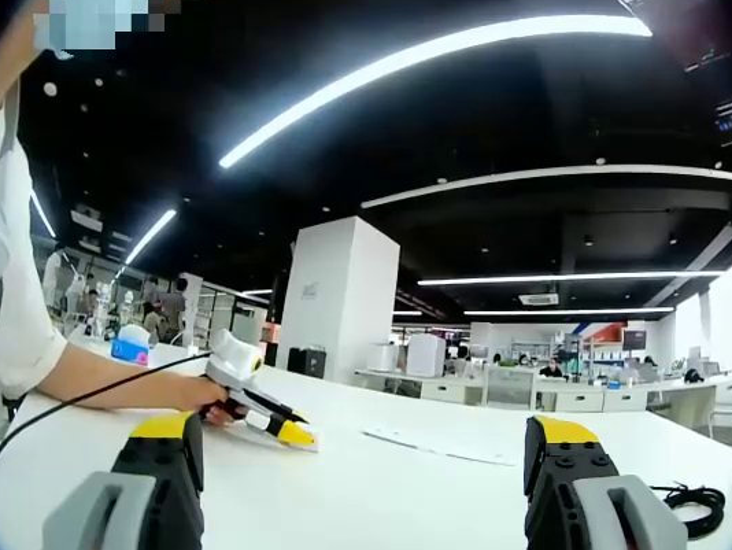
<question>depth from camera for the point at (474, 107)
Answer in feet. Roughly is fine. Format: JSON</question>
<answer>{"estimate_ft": 7}</answer>
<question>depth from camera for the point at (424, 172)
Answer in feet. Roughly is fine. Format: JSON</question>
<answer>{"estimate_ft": 10}</answer>
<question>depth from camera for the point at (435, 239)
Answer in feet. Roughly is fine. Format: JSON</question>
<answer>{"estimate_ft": 14}</answer>
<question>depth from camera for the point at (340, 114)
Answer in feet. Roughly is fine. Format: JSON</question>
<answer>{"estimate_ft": 8}</answer>
